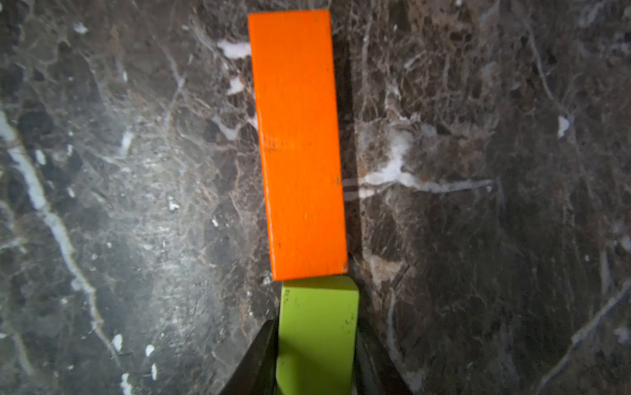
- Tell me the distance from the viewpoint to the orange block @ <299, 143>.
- 79 millimetres
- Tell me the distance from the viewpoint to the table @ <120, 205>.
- 90 millimetres
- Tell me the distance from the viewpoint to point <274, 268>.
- 81 millimetres
